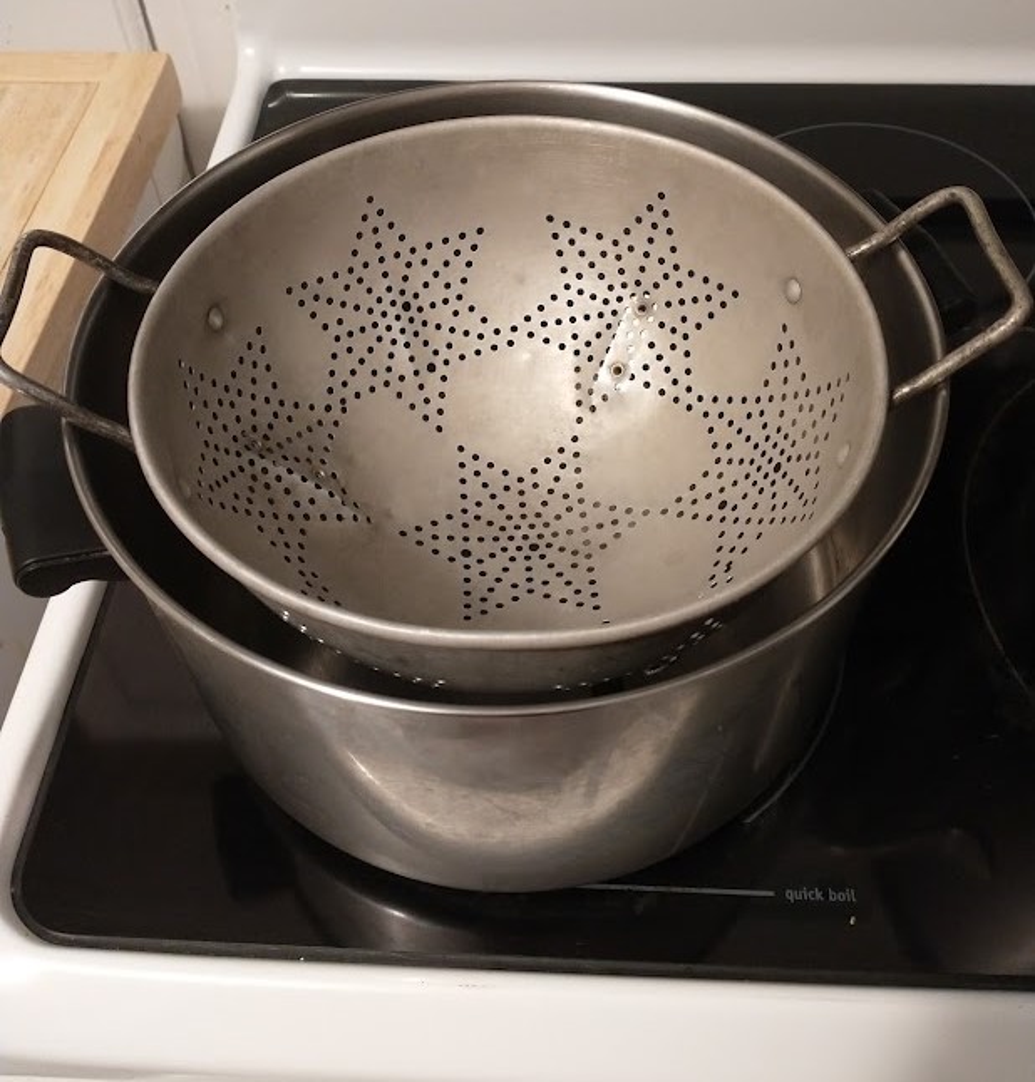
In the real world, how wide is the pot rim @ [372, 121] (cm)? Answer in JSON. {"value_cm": 30.1}
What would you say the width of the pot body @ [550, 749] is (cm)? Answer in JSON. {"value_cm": 23.7}
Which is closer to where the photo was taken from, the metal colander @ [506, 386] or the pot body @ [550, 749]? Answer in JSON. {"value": "pot body"}
